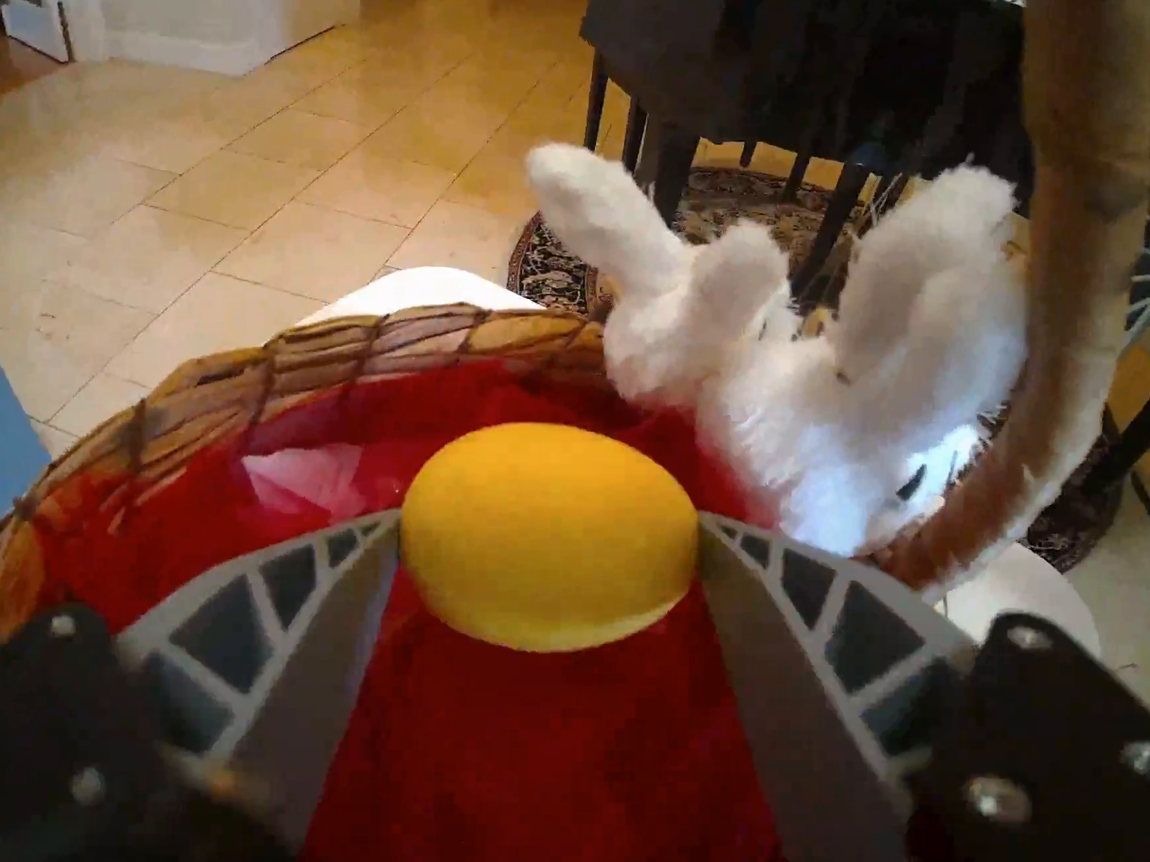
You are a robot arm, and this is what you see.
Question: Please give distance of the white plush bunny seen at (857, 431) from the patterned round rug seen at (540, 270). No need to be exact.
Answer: 1613mm

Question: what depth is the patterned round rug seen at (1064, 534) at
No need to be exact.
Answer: Looks like 1297mm.

